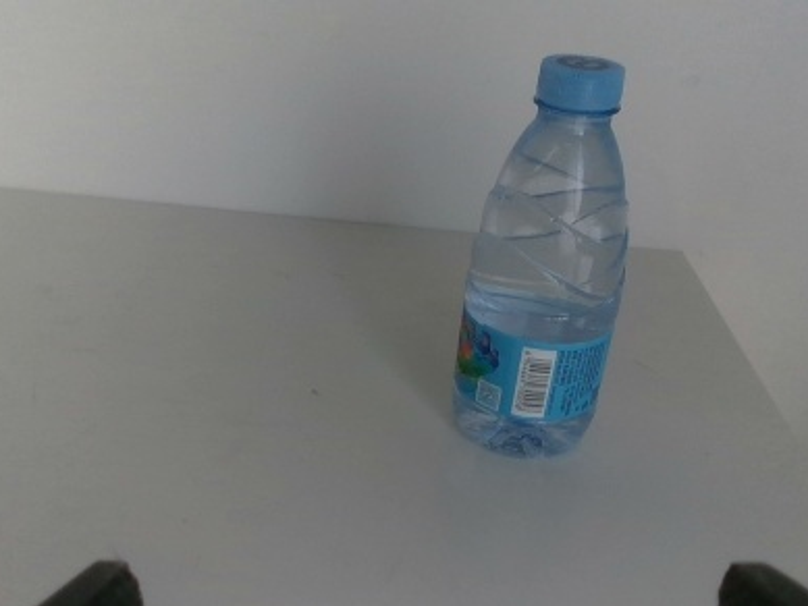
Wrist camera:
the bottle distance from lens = 37.2 centimetres
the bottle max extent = 16.6 centimetres
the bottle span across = 6.2 centimetres
